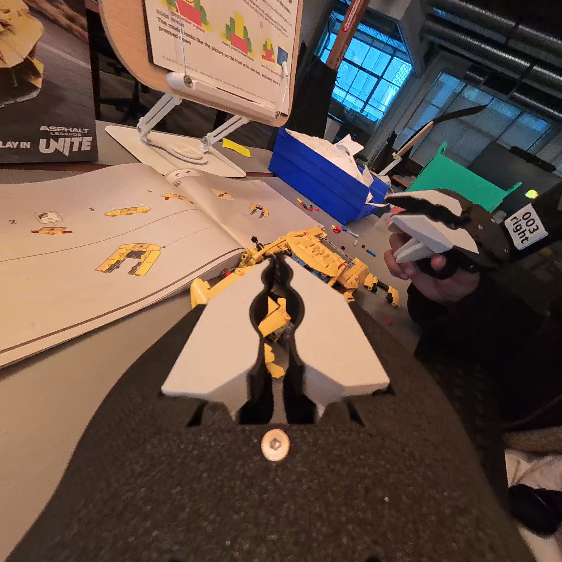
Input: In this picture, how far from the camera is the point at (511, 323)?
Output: 292 millimeters, roughly.
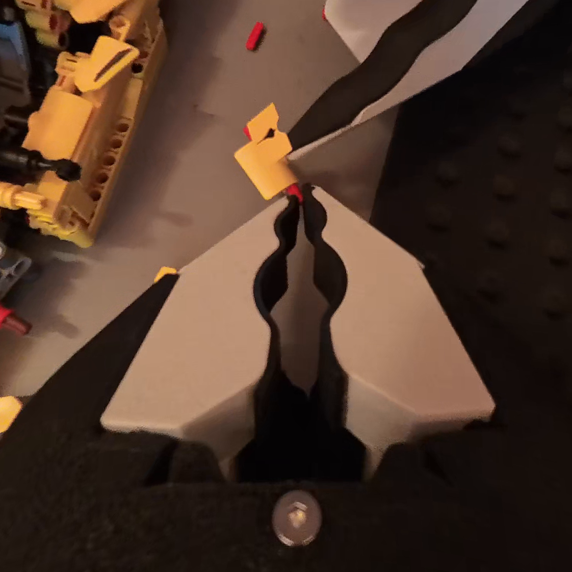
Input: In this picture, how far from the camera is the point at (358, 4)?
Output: 133 millimeters, roughly.
